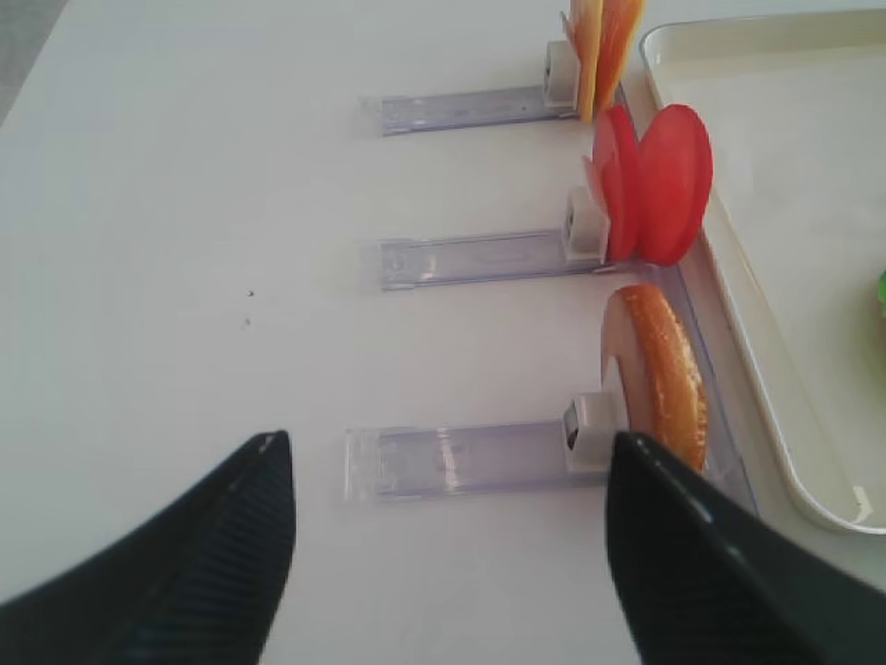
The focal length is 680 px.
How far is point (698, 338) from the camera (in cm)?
35.9
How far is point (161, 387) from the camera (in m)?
0.367
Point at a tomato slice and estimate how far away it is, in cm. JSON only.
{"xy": [674, 146], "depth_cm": 34.0}
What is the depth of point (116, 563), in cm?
7.6
